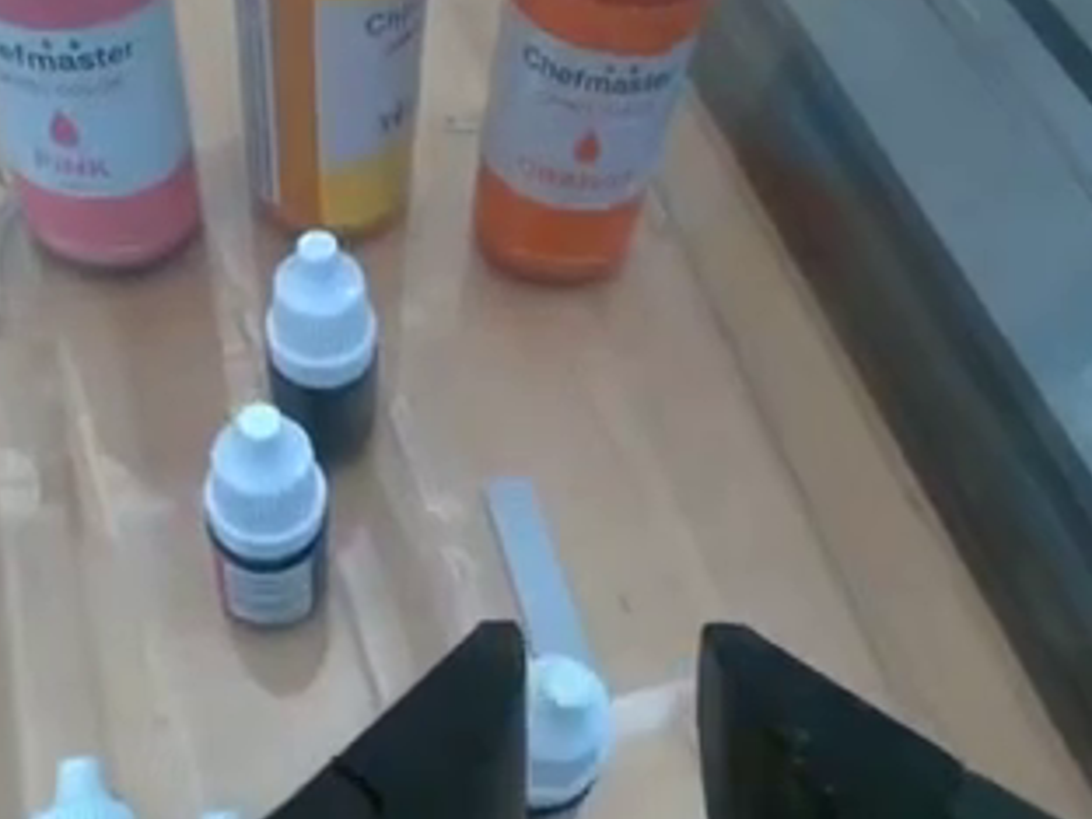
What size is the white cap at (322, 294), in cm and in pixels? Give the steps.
Real size ≈ 2.4 cm
Endpoints: (322, 232), (322, 386)
Size in the image = 386 - 232 = 154 px
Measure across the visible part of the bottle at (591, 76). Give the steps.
Real size ≈ 3.3 cm
Endpoints: (494, 60), (683, 92)
Size in the image = √((683 - 494)² + (92 - 60)²) = 192 px
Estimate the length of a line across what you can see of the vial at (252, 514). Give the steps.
Real size ≈ 1.6 cm
Endpoints: (208, 514), (323, 514)
Size in the image = 323 - 208 = 115 px
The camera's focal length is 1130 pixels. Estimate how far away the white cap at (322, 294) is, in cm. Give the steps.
Depth = focal length × real size / size in the image = 1130 × 2.4 / 154 = 17.6 cm
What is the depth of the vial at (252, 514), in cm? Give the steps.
Depth = focal length × real size / size in the image = 1130 × 1.6 / 115 = 15.7 cm
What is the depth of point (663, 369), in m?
0.222
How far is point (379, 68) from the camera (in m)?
0.194
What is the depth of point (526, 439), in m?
0.210
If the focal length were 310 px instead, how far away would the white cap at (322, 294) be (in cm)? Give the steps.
Depth = focal length × real size / size in the image = 310 × 2.4 / 154 = 4.8 cm
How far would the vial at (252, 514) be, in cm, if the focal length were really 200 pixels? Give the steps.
Depth = focal length × real size / size in the image = 200 × 1.6 / 115 = 2.8 cm
